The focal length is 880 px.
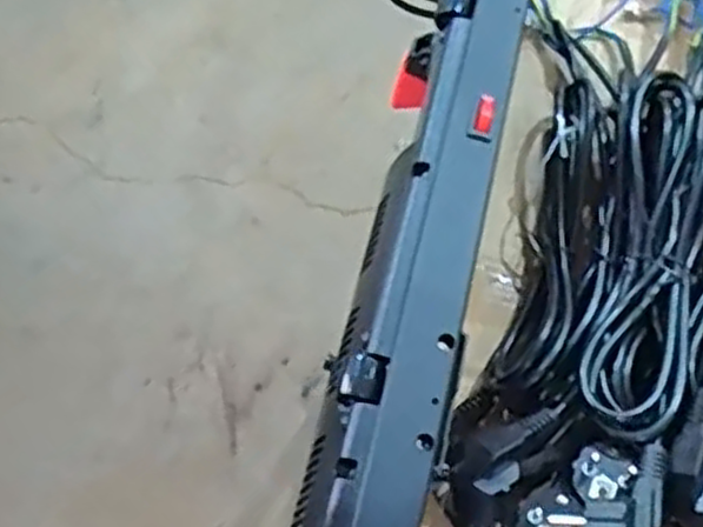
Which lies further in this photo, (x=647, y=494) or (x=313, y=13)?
(x=313, y=13)

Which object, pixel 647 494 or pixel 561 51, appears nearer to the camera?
pixel 647 494

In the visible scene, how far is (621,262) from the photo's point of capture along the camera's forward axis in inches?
20.18

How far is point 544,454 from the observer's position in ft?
1.49

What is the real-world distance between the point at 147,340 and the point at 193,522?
0.33m

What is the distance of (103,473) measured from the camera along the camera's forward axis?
146.1 cm

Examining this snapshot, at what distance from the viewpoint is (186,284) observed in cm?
156.4

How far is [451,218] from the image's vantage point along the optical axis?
440mm

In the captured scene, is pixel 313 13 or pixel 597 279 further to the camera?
pixel 313 13

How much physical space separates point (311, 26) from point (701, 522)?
1.44 metres

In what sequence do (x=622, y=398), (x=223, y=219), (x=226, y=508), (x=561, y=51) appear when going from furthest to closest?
(x=223, y=219)
(x=226, y=508)
(x=561, y=51)
(x=622, y=398)

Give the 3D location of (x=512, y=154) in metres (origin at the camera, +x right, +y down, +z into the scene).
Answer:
(0.110, -0.074, 0.594)

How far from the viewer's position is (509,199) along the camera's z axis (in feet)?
1.92

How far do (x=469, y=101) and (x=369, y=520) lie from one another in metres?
0.22

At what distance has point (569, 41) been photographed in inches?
24.38

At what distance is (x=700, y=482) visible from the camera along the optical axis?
42.5cm

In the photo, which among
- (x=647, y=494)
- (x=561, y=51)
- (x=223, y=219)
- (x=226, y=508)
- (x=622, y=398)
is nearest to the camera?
(x=647, y=494)

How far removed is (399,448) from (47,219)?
4.113 ft

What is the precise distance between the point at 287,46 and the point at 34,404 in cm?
78.9

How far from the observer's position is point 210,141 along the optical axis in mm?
1701

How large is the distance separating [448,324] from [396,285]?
0.107 feet

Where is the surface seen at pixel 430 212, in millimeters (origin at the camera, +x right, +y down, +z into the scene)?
(40, -26, 442)

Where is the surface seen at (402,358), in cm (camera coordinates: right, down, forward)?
(2.4, 4.4, 40.7)
